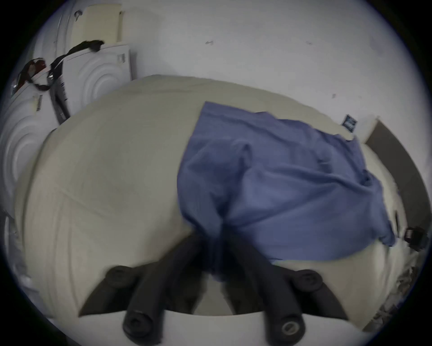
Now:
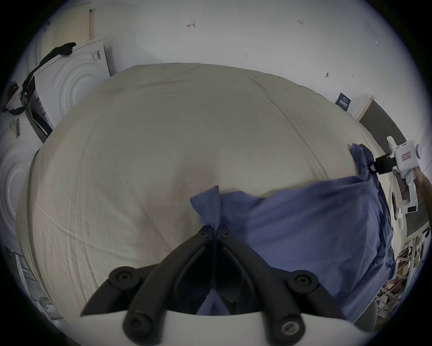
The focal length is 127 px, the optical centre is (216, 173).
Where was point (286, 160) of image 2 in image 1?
[276, 157]
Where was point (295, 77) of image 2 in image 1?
[302, 97]
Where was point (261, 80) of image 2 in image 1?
[266, 96]
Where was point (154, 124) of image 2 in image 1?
[162, 120]
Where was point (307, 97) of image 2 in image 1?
[311, 114]
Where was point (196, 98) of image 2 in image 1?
[202, 105]
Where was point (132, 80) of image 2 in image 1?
[150, 86]
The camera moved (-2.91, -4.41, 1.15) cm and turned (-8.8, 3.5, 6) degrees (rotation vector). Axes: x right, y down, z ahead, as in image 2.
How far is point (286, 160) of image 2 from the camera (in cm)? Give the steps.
Match in image 1: (276, 157)
Lens distortion: too large to triangulate
Estimated depth: about 18.3 cm
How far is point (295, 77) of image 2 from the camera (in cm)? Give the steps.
Match in image 1: (302, 97)
Lens distortion: too large to triangulate
Estimated depth: about 60.9 cm
